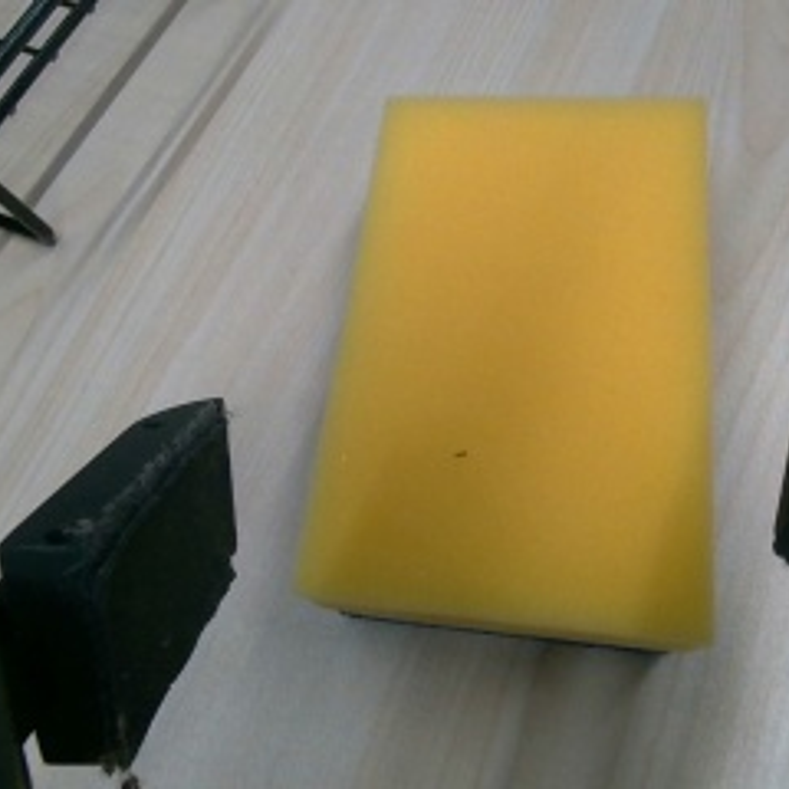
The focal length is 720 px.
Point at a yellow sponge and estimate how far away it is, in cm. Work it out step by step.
Location: (507, 504)
Endpoints: (336, 374), (708, 374)
Apparent size = 708 - 336 = 372 px
Physical size ~ 6.8 cm
Depth = focal length * physical size / apparent size = 720 * 6.8 / 372 = 13.2 cm
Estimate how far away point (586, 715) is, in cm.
13.9
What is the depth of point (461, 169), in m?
0.15
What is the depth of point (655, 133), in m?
0.15
